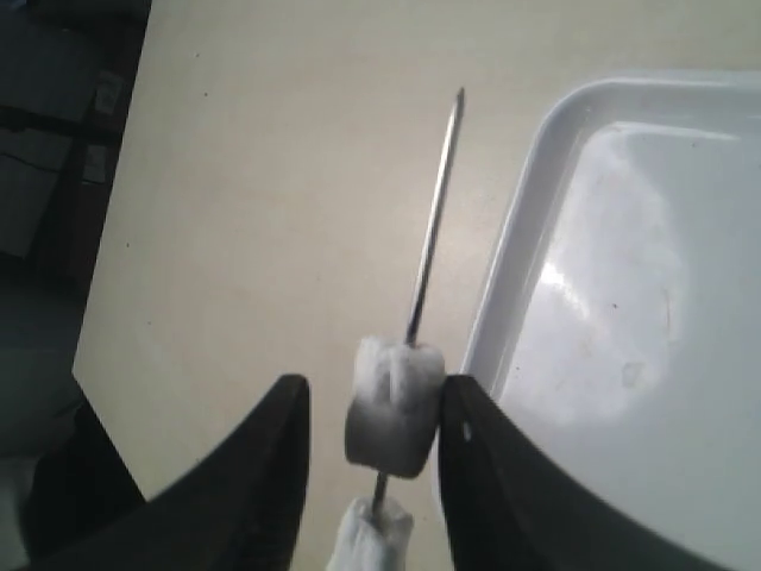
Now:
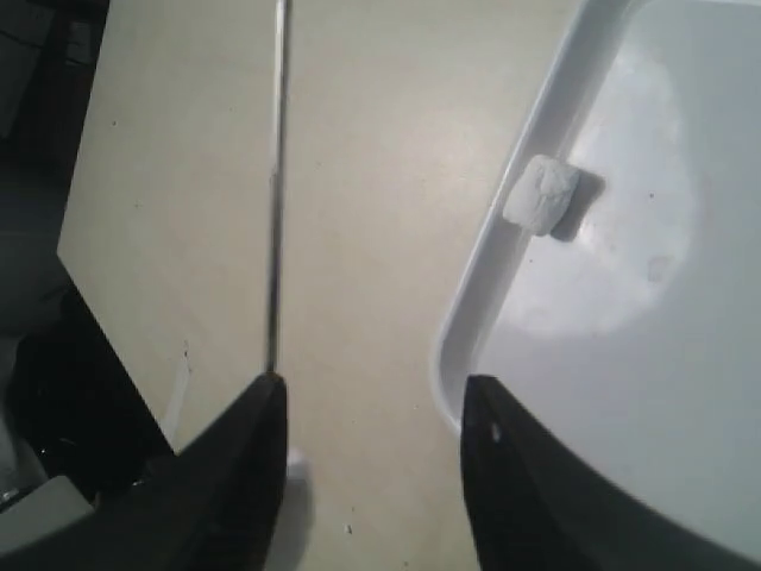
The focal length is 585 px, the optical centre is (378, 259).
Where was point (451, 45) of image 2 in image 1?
[429, 172]
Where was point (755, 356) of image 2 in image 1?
[728, 456]
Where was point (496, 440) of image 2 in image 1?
on the gripper
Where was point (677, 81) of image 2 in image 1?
[626, 202]
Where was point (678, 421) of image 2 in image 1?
[667, 523]
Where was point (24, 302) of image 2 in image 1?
[39, 420]
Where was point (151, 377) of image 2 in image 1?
hidden
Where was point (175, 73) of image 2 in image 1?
[184, 197]
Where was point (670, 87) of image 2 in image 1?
[620, 208]
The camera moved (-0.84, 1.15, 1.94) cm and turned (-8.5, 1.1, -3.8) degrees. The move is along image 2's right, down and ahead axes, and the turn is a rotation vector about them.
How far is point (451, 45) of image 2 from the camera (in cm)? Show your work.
Match in image 1: (429, 172)
Lens distortion: small
With the camera's turn undone = (429, 172) rotated by (8.5, -1.1, 3.8) degrees = (428, 84)
Parallax in y = 84 - 45 = 39 px
Pixels from centre = 84 - 259 = -175 px
Depth = (focal length · move down - pixels from centre · move ahead) / parallax = (585 · 1.15 - (-175) · 1.94) / 39 = (672.75 - (-339.5)) / 39 = 1012.25 / 39 = 26.0 cm
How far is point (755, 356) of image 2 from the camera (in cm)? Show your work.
Match in image 1: (728, 456)
Lens distortion: small
With the camera's turn undone = (728, 456) rotated by (8.5, -1.1, 3.8) degrees = (689, 383)
Parallax in x = 689 - 755 = -66 px
Pixels from centre = 689 - 378 = 311 px
Depth = (focal length · move right - pixels from centre · move ahead) / parallax = (585 · (-0.84) - 311 · 1.94) / (-66) = (-491.4 - 603.34) / (-66) = -1094.74 / (-66) = 16.6 cm
